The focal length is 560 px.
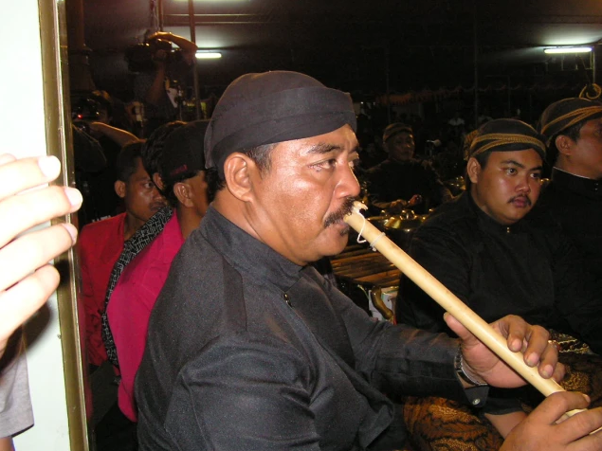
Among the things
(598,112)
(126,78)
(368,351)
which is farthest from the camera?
(126,78)

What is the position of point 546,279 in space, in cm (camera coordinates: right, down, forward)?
(117, 26, 265)

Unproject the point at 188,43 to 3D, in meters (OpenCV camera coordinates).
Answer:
(-1.01, -1.64, 5.08)

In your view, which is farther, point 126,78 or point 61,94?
point 126,78

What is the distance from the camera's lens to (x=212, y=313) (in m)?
1.26

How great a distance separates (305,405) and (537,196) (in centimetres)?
191

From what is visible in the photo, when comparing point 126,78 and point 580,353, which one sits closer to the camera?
point 580,353

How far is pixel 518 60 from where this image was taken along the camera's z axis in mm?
13702

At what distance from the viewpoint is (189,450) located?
118 centimetres

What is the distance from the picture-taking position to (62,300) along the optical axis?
4.30 feet

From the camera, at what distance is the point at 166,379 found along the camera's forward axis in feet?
4.26

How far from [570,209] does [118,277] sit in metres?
2.46

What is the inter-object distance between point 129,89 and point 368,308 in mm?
4884

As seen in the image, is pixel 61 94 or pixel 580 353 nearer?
pixel 61 94

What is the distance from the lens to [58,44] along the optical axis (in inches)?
49.8

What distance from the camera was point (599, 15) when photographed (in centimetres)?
1082

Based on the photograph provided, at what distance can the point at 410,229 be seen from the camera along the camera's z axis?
12.3 ft

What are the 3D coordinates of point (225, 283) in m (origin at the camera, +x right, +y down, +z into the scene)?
(-0.18, 0.14, 1.34)

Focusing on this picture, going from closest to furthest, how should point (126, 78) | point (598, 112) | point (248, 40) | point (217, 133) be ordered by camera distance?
1. point (217, 133)
2. point (598, 112)
3. point (126, 78)
4. point (248, 40)

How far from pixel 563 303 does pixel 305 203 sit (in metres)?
1.78

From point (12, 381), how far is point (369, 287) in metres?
2.33

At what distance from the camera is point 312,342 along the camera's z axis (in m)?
1.42

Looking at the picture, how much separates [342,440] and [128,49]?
4.59 m
